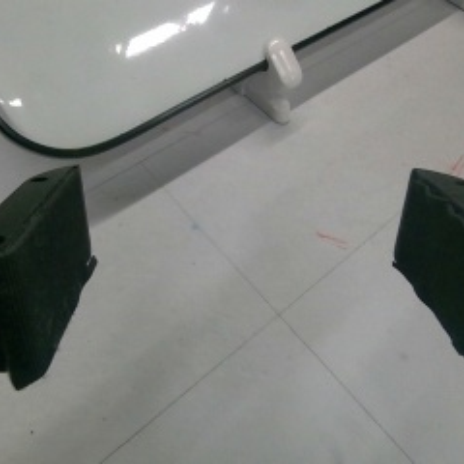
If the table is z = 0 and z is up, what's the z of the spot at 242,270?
About 0.0 cm
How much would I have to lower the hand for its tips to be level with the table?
About 6.2 cm
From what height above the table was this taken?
About 15.2 cm
